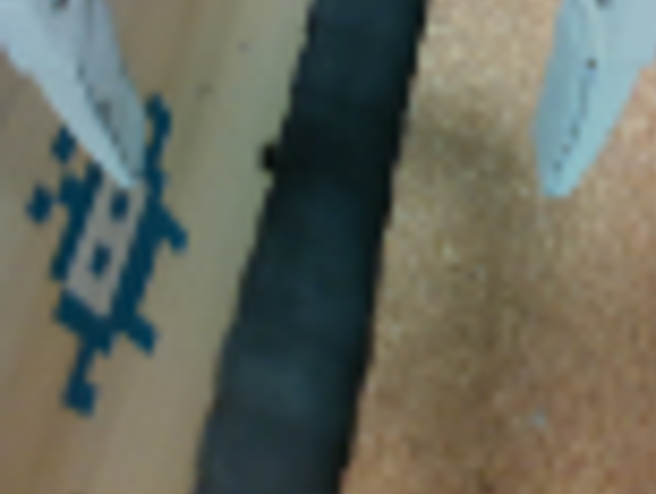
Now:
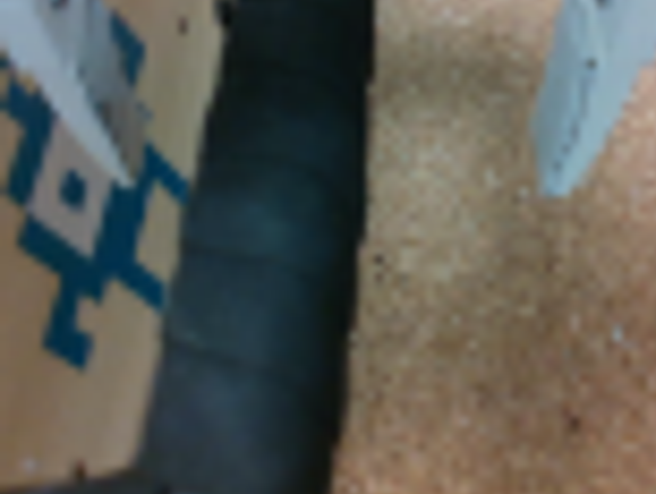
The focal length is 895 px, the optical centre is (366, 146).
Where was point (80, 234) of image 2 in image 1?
[99, 297]
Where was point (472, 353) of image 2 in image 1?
[411, 409]
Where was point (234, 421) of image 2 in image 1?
out of view
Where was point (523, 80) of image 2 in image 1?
[497, 161]
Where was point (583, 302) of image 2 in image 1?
[513, 382]
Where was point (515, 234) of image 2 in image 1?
[465, 306]
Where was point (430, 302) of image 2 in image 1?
[381, 354]
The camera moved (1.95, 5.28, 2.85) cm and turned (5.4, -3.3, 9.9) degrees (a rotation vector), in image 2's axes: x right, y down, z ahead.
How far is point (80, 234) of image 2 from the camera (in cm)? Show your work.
Same point in image 1: (99, 297)
Lens distortion: small
With the camera's turn undone = (99, 297) rotated by (-5.4, 3.3, -9.9) degrees = (186, 422)
Disparity in y = 422 - 234 = 188 px
Pixels from centre = 422 - 146 = 276 px
Depth = (focal length · move down - pixels from centre · move ahead) / disparity = (895 · 5.28 - 276 · 2.85) / 188 = (4725.6 - 786.6) / 188 = 3939 / 188 = 21.0 cm
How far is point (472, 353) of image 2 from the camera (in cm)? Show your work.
Same point in image 1: (411, 409)
Lens distortion: small
With the camera's turn undone = (411, 409) rotated by (-5.4, 3.3, -9.9) degrees = (519, 488)
Disparity in y = 488 - 353 = 135 px
Pixels from centre = 488 - 146 = 342 px
Depth = (focal length · move down - pixels from centre · move ahead) / disparity = (895 · 5.28 - 342 · 2.85) / 135 = (4725.6 - 974.7) / 135 = 3750.9 / 135 = 27.8 cm
